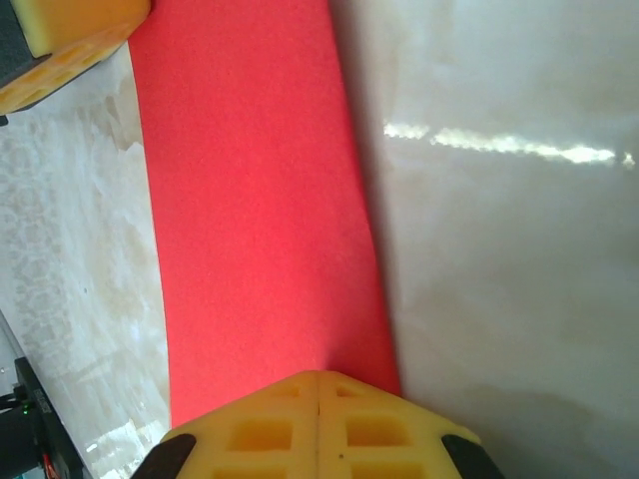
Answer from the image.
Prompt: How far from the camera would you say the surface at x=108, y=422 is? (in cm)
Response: 23.9 cm

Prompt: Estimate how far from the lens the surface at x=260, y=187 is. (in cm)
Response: 9.7 cm

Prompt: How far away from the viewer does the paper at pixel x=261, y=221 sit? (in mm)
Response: 99 mm

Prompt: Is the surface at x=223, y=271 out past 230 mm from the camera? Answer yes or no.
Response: no

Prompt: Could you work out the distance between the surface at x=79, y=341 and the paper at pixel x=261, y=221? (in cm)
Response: 21.9 cm

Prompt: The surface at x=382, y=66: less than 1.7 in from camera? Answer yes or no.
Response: no

